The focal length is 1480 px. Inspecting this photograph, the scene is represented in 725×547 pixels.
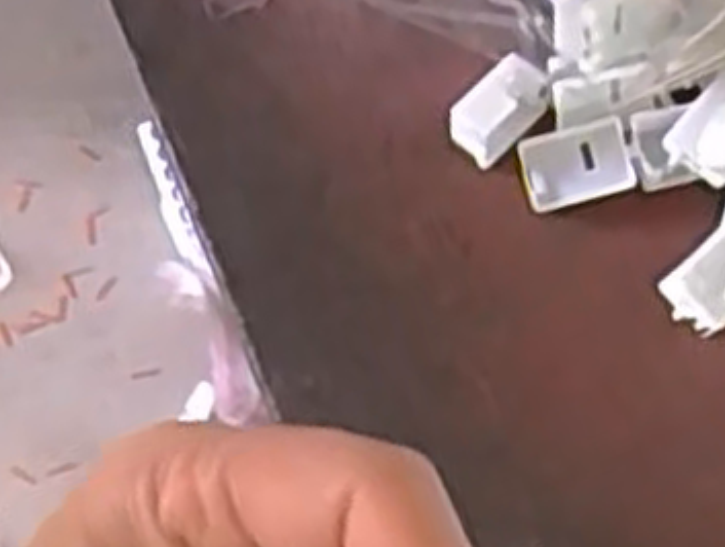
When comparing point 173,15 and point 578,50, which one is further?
point 173,15

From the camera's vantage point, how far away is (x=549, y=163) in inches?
15.08

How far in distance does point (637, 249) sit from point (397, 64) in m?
0.083

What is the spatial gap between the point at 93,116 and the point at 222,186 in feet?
2.729

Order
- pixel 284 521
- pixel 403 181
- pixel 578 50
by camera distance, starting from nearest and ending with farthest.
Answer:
pixel 284 521, pixel 578 50, pixel 403 181

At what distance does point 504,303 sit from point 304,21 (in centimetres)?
9.9

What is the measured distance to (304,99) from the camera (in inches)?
15.58

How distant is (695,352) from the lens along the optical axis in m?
0.366

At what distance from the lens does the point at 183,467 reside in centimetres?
23.7

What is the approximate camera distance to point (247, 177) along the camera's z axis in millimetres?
385

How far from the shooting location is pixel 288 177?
0.386m

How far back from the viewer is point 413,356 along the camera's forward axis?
0.360 metres

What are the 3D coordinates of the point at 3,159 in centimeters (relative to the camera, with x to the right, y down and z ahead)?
(-28.4, -9.1, 118.4)

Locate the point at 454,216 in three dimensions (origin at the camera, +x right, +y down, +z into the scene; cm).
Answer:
(2.4, -1.5, 38.2)

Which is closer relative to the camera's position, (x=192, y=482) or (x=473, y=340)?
(x=192, y=482)

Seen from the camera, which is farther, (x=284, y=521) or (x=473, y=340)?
(x=473, y=340)

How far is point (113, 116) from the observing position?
3.888 ft

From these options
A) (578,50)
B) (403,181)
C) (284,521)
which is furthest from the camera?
(403,181)

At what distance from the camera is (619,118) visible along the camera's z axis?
1.251 ft

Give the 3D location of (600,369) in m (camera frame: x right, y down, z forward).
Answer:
(0.059, 0.024, 0.364)

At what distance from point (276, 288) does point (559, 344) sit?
0.072m

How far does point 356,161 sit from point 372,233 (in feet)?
0.072

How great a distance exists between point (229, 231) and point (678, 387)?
12.0 cm
